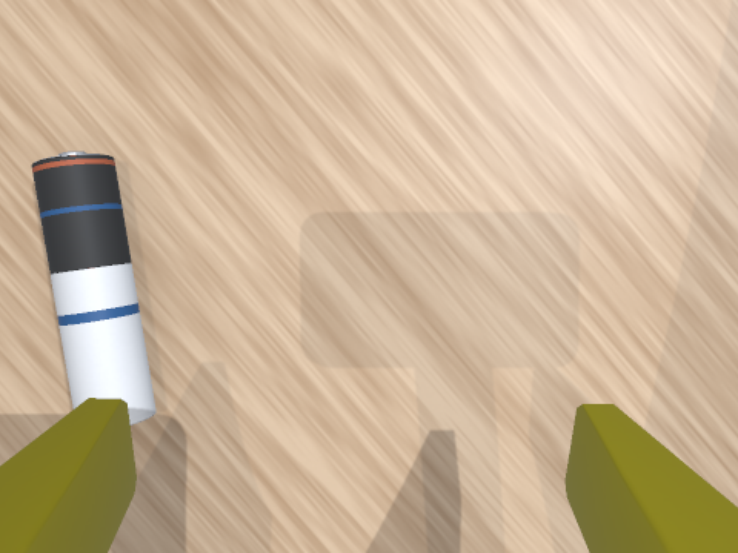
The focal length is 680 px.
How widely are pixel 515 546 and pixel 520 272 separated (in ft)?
0.183

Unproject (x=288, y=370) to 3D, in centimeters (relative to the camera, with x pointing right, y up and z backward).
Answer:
(-1.6, -1.9, -13.8)

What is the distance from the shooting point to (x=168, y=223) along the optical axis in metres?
0.136

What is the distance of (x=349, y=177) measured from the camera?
135 millimetres

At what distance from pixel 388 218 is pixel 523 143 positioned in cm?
3.1

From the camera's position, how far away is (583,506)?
8.9 centimetres

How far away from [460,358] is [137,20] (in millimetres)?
92

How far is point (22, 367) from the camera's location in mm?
138

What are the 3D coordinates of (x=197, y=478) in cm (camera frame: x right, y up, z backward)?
(-3.5, -4.1, -13.9)

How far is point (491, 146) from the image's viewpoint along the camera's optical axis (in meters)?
0.135

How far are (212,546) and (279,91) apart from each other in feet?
0.303

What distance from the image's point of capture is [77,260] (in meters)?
0.122

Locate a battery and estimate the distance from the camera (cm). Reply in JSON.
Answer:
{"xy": [94, 280], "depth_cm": 12.3}

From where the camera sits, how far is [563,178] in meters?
0.135

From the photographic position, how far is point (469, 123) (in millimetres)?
134
